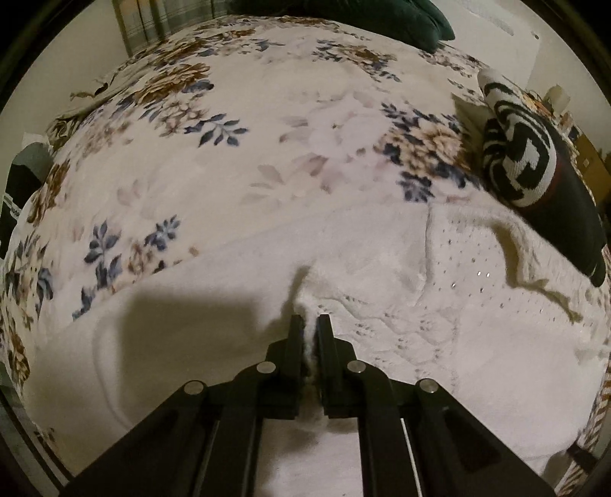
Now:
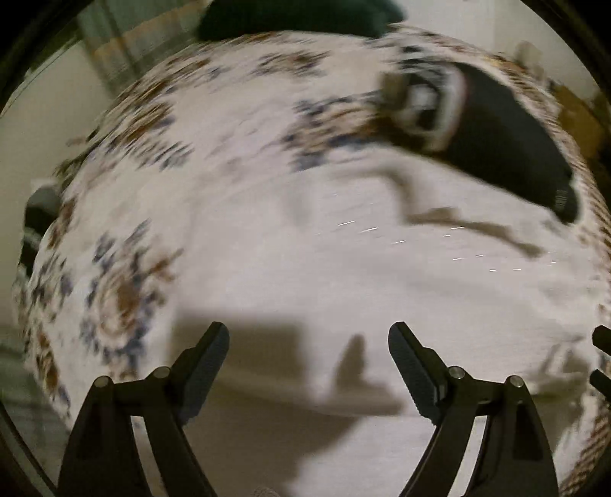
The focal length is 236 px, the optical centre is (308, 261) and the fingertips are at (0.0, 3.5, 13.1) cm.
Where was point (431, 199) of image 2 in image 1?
[532, 266]
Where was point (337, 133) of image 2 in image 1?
[440, 160]
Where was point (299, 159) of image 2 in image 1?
[409, 182]
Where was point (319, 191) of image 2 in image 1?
[441, 234]
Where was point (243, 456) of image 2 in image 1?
out of view
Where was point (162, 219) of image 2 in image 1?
[203, 216]
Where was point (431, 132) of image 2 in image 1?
[527, 190]
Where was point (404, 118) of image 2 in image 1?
[516, 170]
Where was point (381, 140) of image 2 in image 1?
[475, 180]
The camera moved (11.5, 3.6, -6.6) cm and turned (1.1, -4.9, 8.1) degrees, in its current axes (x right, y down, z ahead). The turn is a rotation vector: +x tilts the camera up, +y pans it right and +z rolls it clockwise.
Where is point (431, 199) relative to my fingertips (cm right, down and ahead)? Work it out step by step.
Same point in image 1: (532, 266)
Lens distortion: too large to triangulate
Depth by eye: about 22.8 cm
Right of the camera: about 13.6 cm
Down from the camera: about -6.8 cm
Offset = (right, down, depth) - fingertips = (13.6, -6.8, 22.8) - (0.0, 3.5, 13.1) = (13.6, -10.3, 9.7) cm
If I closed now, would that point be between the fingertips? no
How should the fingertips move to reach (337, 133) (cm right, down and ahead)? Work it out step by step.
Same point in image 1: (440, 160)
Lens distortion: too large to triangulate
Depth by eye: about 28.8 cm
Right of the camera: about 4.0 cm
Down from the camera: about -17.4 cm
Offset = (right, down, depth) - fingertips = (4.0, -17.4, 28.8) - (0.0, 3.5, 13.1) = (4.0, -20.9, 15.7) cm
If I closed now, would that point be between the fingertips? no
